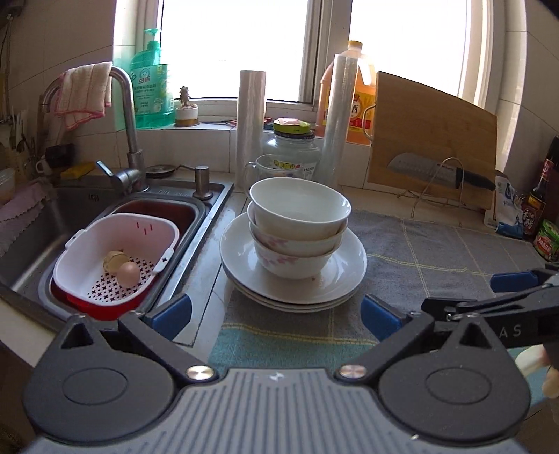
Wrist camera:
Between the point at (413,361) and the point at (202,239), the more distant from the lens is the point at (202,239).
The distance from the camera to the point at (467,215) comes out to 54.8 cm.
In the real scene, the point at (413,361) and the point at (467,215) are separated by 68.2 cm, point to point.
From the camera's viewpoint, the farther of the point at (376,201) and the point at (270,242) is the point at (376,201).
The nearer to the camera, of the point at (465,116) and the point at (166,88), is the point at (465,116).
